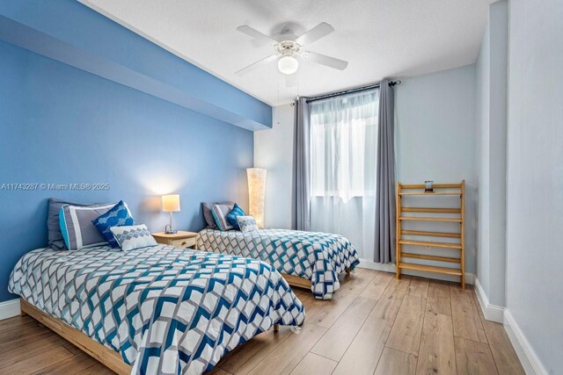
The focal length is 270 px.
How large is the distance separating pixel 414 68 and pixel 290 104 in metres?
2.06

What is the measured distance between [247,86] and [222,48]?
3.57ft

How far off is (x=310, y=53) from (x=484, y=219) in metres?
2.40

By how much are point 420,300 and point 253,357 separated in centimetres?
195

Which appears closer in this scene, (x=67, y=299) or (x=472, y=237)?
(x=67, y=299)

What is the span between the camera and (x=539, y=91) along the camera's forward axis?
1.55 meters

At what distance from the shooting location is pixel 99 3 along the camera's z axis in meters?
2.31

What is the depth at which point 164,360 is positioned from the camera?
133 centimetres

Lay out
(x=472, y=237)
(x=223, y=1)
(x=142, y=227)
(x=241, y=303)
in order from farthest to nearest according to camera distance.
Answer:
(x=472, y=237), (x=142, y=227), (x=223, y=1), (x=241, y=303)

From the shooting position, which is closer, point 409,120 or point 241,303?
point 241,303

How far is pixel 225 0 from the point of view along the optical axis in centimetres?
228

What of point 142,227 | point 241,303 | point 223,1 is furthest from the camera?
point 142,227

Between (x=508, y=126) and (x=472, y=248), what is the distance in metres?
1.74

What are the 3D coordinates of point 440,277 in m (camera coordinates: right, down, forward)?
(2.09, 1.18, 3.53)

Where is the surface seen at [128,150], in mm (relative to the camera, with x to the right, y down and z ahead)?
(-1878, -455, 3295)

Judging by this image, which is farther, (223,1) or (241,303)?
(223,1)

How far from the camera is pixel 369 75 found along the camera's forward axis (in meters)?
3.75

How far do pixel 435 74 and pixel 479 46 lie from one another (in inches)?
25.2

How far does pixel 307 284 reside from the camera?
306 cm

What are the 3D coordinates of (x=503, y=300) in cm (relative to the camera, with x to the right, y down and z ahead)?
(193, 98, 232)

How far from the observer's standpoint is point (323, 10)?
241 cm

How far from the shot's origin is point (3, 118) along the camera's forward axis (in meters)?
2.35

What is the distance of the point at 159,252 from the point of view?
2.46 meters
